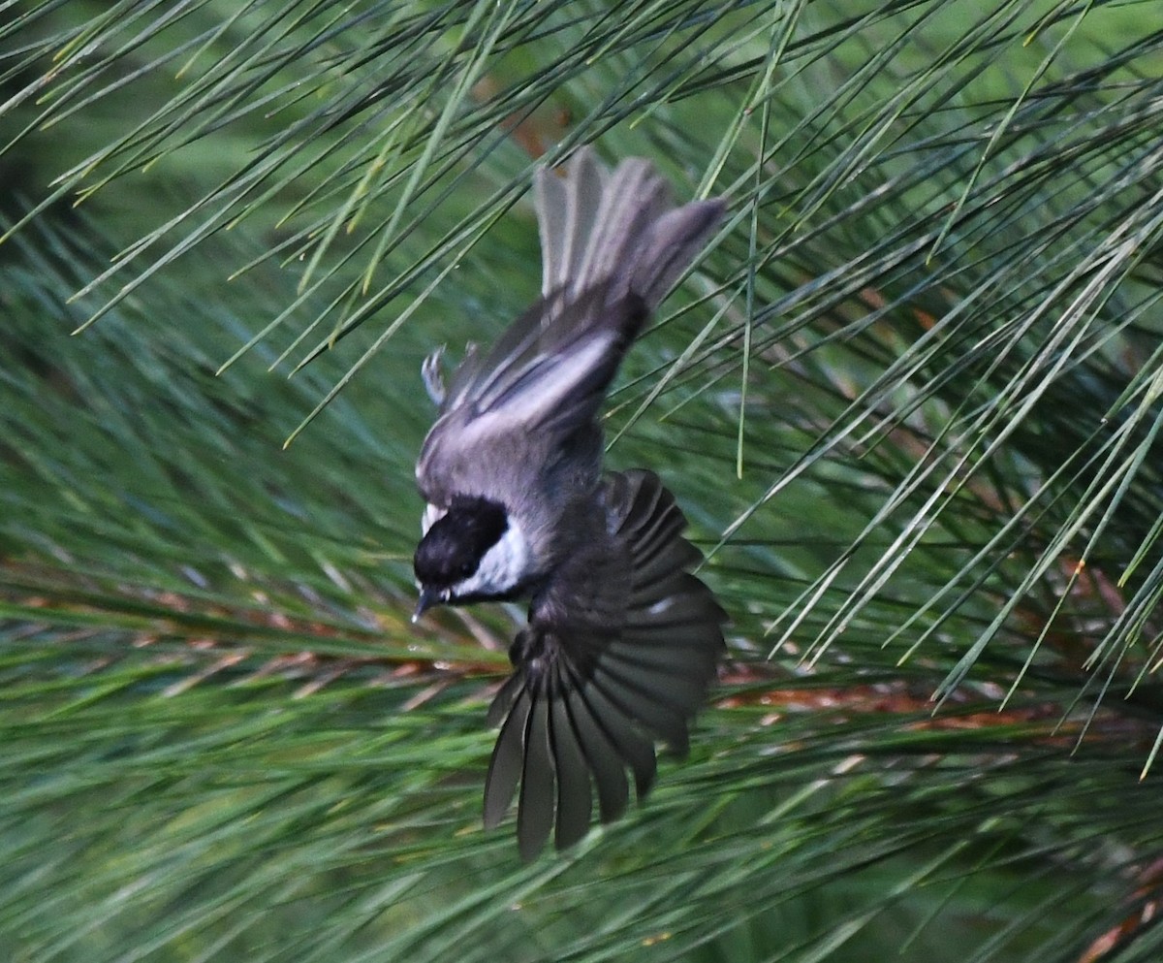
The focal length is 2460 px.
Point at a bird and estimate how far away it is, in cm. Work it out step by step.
Position in the image: (570, 512)
Opposite edges: (570, 844), (587, 145)
Span in pixels = sqrt((587 - 570)^2 + (844 - 145)^2) = 699 px
Actual span ≈ 13.0 cm
Depth = focal length * actual span / span in pixels = 2460 * 13.0 / 699 = 45.8 cm
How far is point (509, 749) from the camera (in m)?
0.386
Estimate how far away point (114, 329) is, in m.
0.444
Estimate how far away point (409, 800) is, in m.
0.404
